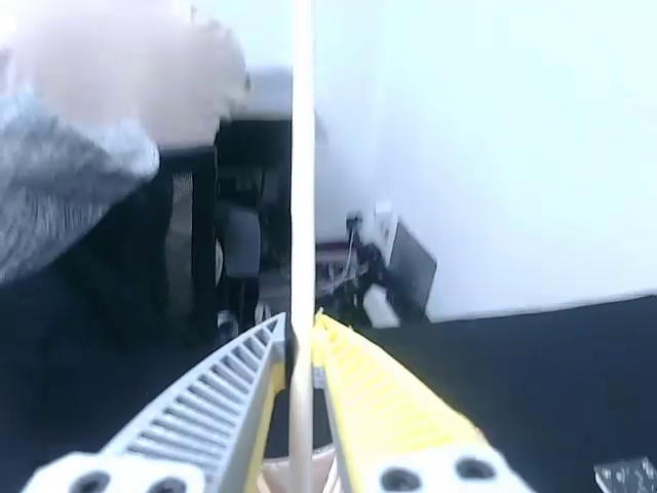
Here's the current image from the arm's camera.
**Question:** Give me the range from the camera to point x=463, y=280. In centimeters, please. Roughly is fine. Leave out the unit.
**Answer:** 113

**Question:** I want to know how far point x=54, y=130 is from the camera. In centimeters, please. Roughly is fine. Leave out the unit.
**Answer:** 35

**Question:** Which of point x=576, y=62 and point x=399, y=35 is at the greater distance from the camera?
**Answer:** point x=399, y=35

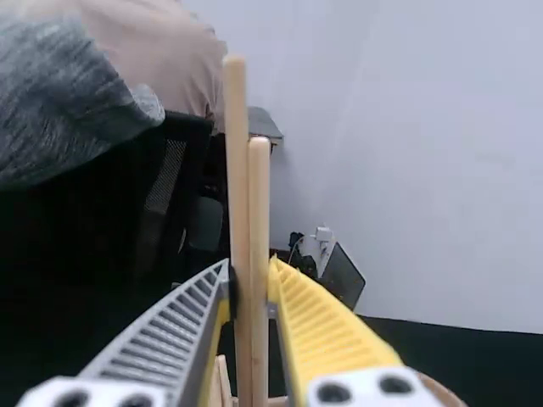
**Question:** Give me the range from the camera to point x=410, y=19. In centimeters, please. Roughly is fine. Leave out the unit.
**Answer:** 114

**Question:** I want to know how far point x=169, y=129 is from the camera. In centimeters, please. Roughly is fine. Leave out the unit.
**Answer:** 49

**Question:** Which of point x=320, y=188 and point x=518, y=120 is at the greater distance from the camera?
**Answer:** point x=320, y=188

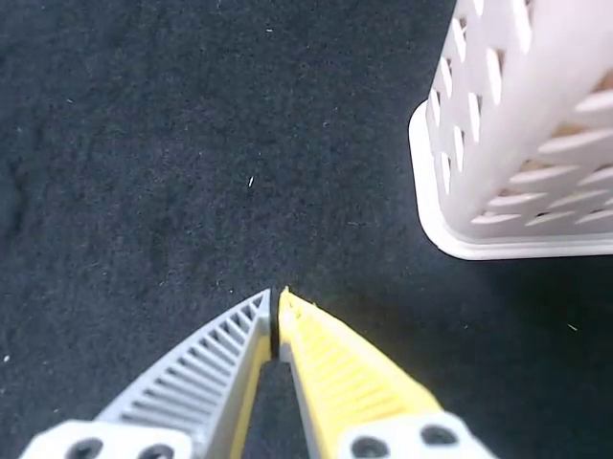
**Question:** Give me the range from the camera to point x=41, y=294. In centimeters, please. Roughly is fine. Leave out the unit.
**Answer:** 17

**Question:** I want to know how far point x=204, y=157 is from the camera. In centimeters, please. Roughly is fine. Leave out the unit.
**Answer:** 19

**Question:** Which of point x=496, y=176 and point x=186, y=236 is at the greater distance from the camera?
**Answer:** point x=186, y=236

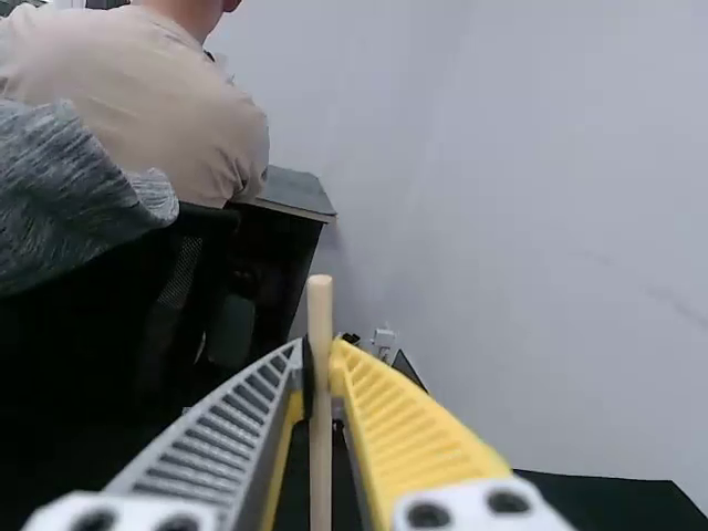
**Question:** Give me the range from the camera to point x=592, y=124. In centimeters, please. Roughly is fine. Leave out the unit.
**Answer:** 91

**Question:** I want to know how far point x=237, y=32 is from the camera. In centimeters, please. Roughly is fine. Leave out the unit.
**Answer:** 142

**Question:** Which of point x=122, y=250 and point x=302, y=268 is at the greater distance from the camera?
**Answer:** point x=302, y=268

